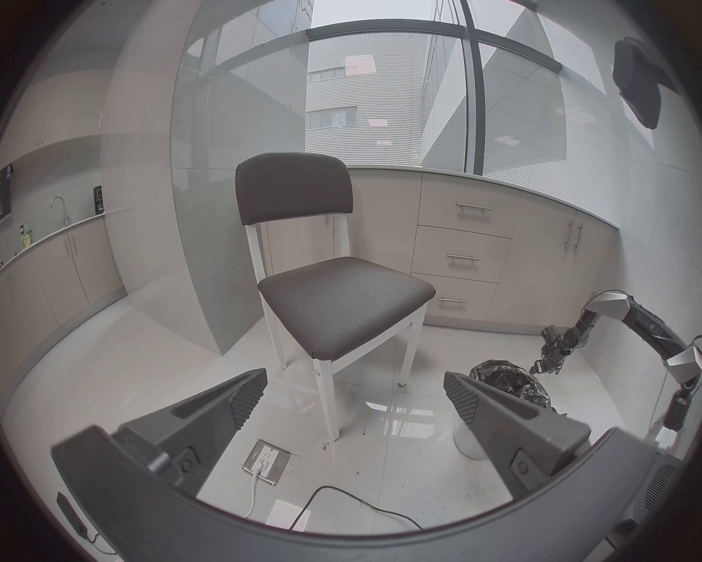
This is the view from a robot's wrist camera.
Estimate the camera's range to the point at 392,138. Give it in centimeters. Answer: about 110.1 centimeters
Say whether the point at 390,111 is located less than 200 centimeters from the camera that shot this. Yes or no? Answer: yes
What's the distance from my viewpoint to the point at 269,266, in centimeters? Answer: about 102.7 centimeters
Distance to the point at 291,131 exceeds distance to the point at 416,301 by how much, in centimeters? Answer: about 60.4 centimeters
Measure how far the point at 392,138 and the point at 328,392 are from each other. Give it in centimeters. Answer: about 146.5 centimeters
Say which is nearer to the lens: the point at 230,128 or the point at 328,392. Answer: the point at 328,392
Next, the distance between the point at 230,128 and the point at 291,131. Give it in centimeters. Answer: about 56.8 centimeters
